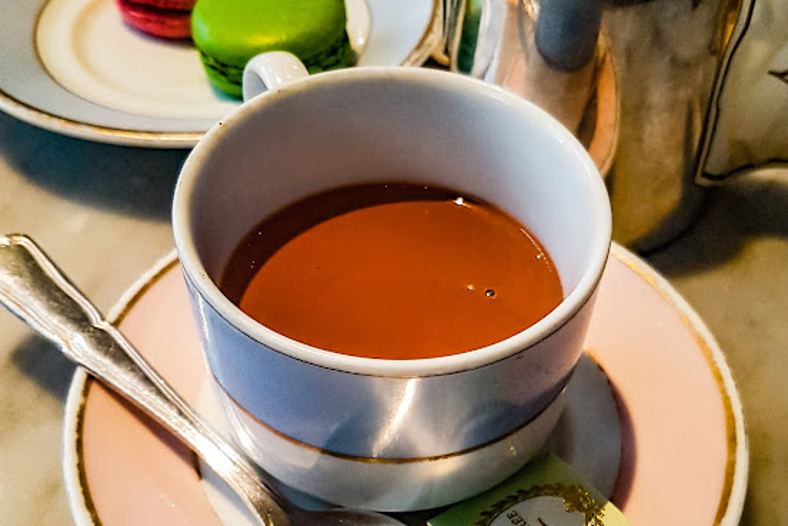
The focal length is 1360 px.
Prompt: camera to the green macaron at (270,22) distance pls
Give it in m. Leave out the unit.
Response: 0.376

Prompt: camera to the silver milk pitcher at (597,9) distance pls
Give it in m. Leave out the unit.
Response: 0.303

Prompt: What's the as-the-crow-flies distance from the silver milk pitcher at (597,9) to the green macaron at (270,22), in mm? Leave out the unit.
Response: 111

